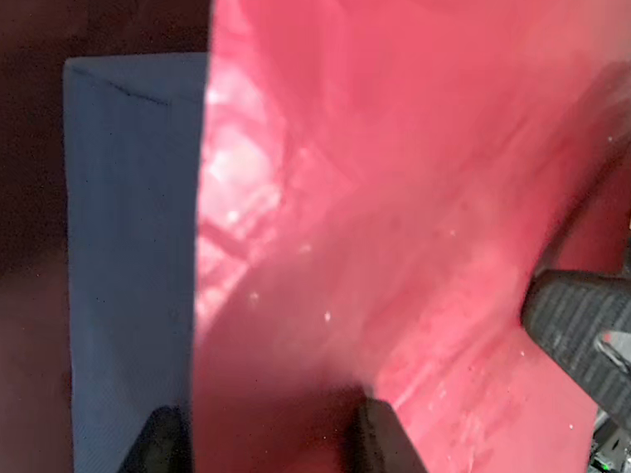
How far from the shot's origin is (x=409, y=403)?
0.11m

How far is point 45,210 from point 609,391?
0.421 feet

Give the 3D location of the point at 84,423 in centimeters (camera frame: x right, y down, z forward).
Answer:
(-5.2, 3.8, 12.9)

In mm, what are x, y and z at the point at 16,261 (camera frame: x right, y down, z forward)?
(-66, 5, 120)

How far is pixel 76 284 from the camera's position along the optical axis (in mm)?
120

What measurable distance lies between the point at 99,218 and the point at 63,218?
0.83 inches

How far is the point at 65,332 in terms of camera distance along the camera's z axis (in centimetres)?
13.4

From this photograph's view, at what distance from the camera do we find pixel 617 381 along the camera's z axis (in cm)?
13.1

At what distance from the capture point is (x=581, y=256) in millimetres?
144

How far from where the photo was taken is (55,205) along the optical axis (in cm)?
12.1

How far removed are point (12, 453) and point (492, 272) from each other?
0.12 m

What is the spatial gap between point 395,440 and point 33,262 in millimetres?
85

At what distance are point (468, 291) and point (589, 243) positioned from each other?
0.05 meters

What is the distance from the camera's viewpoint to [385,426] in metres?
0.09

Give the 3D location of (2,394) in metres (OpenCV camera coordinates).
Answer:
(-0.071, 0.033, 0.128)

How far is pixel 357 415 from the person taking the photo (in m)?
0.10

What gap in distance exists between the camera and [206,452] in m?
0.08

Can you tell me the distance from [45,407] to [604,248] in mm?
143
